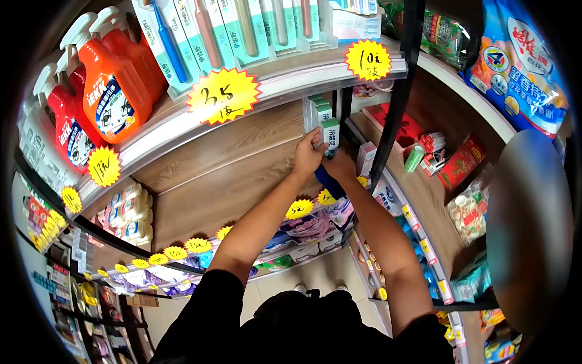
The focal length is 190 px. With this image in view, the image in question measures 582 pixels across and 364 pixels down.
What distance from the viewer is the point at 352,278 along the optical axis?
134.7cm

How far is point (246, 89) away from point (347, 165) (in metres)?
0.352

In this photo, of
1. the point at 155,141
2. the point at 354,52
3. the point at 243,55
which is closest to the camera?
the point at 155,141

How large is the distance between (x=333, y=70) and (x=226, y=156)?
569 millimetres

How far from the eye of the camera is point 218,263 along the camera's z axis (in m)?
0.298

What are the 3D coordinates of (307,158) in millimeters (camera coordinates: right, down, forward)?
(29, -52, 468)

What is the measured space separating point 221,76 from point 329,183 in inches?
15.77

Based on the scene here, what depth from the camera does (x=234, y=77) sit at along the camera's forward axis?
0.209 metres

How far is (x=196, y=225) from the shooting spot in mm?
585

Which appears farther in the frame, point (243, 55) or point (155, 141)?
point (243, 55)

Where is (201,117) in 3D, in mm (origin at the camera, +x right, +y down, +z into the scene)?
(-128, -84, 220)

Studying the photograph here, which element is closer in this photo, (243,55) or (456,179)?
(243,55)

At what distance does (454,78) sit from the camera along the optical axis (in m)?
0.220

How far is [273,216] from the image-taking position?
39.8cm

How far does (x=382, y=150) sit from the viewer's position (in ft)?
1.663

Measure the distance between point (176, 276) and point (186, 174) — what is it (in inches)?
22.20

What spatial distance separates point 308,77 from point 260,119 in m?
0.433

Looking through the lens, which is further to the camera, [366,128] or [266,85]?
[366,128]

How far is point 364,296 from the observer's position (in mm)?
1208

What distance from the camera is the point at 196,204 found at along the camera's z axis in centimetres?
63.1

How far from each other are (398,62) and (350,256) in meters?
1.466

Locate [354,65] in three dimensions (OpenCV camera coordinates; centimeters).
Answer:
(9.4, -17.9, 24.4)

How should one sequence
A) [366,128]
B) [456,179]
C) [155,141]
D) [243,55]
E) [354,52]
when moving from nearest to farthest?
[155,141]
[354,52]
[243,55]
[456,179]
[366,128]
